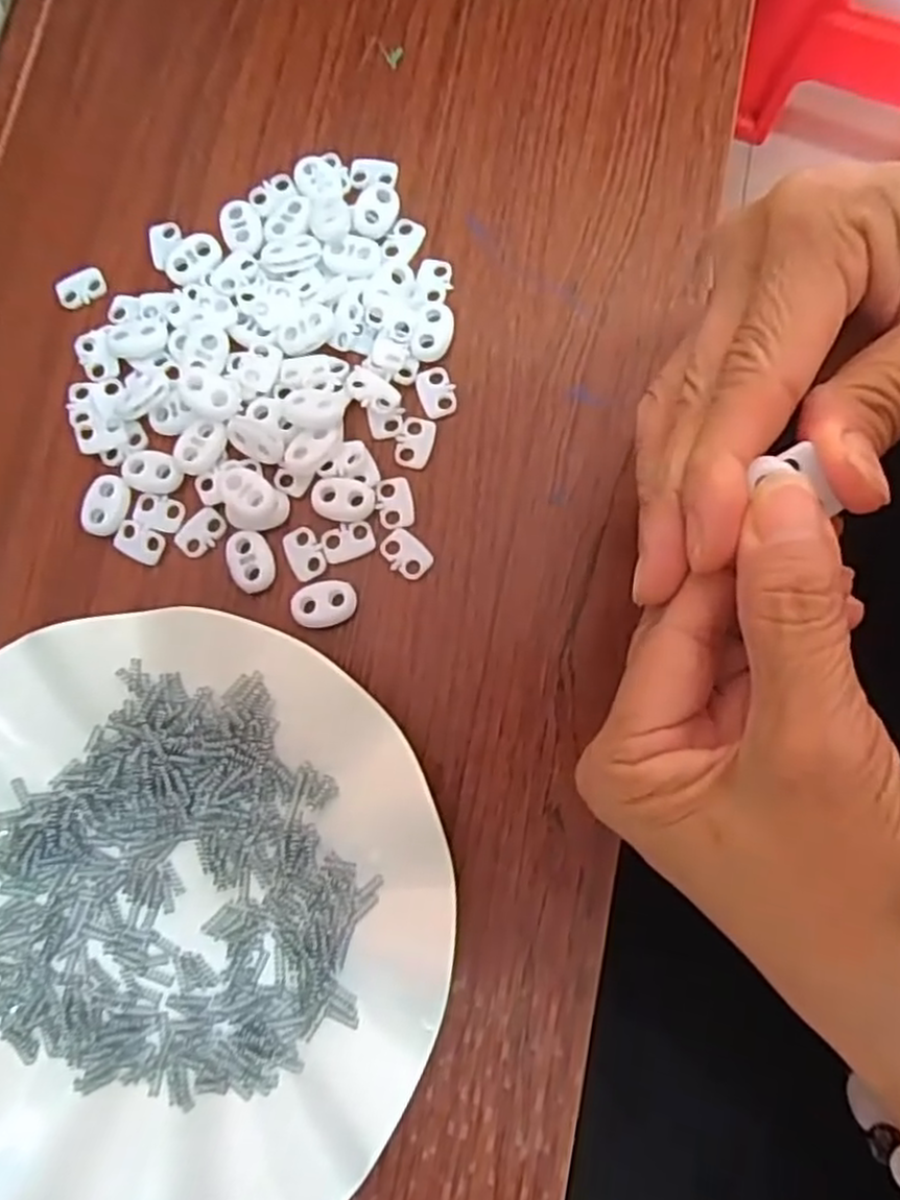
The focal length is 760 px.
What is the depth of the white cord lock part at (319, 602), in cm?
26.6
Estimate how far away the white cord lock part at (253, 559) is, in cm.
27.0
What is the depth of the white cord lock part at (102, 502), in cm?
27.7
